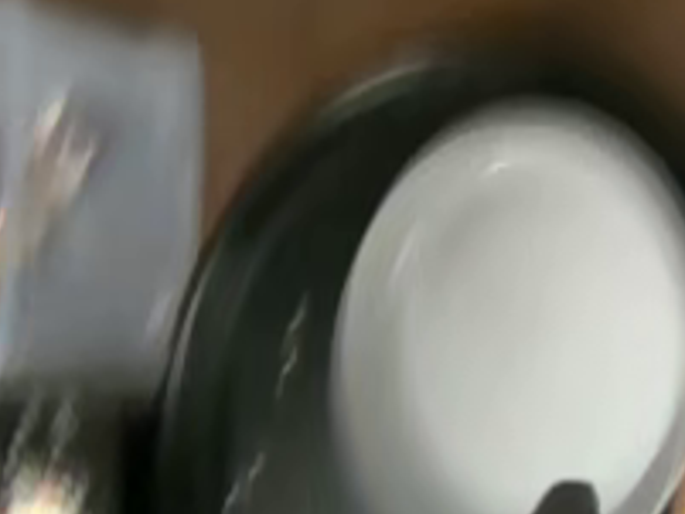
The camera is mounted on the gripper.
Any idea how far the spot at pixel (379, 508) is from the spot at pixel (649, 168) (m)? 0.207 m.
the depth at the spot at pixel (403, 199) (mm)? 491 mm.
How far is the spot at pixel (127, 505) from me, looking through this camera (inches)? 23.5 in.
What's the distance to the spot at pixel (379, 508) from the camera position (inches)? 20.3 in.
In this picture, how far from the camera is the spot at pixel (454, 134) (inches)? 18.5 in.
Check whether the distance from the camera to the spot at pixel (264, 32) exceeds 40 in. No.
